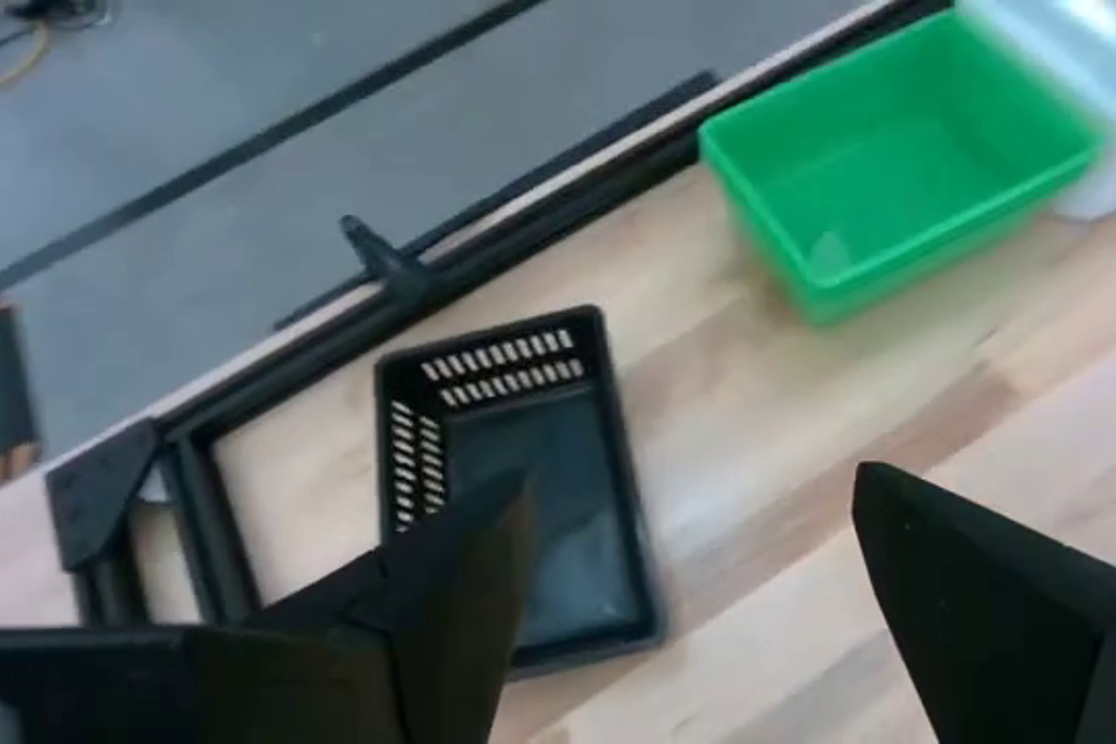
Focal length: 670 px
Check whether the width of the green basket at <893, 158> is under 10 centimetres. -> No
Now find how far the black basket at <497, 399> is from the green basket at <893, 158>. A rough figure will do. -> It's about 26 centimetres.
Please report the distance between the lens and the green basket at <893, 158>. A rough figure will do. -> 38 centimetres from the camera.
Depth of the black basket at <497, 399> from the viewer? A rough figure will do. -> Its depth is about 36 centimetres.
